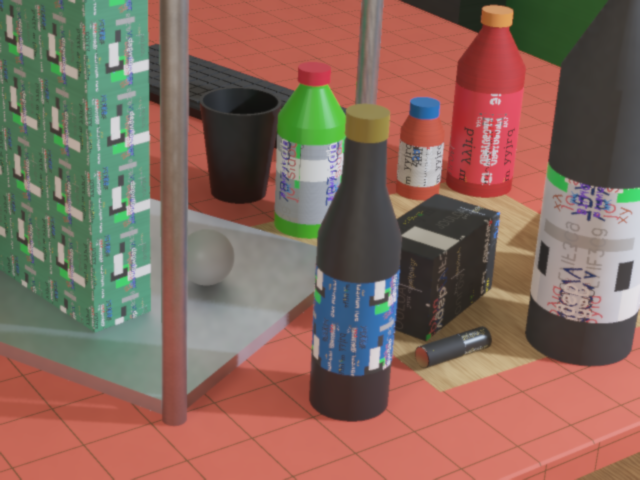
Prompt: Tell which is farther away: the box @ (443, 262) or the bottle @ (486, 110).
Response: the bottle

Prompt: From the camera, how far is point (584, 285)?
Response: about 102.2 centimeters

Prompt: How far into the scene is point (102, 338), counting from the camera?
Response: about 103.1 centimeters

